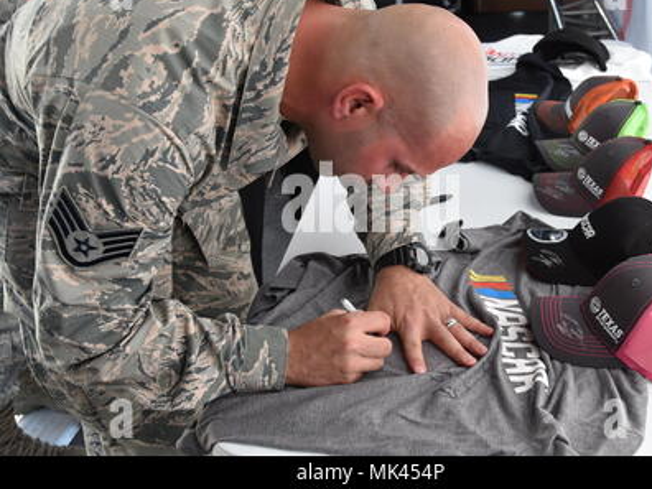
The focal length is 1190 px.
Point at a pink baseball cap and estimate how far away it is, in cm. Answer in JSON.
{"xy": [623, 318], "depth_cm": 150.2}
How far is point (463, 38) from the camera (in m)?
1.411
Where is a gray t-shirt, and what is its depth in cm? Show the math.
Location: (448, 391)
Endpoints: (211, 404), (642, 381)
Span in the image = √((642 - 211)² + (404 - 381)²) = 432 px
Actual span ≈ 53.5 cm
Distance = focal length × actual span / span in the image = 1190 × 53.5 / 432 = 147.4 cm
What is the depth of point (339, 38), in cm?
139.9
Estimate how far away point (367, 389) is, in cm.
148.0
